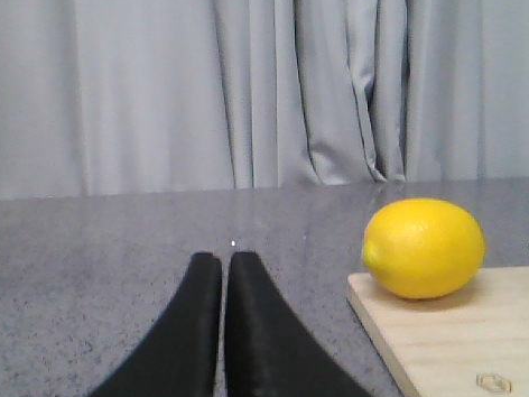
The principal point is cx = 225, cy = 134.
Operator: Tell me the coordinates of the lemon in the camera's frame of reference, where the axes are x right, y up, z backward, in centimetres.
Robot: (12.3, -6.8, -34.7)
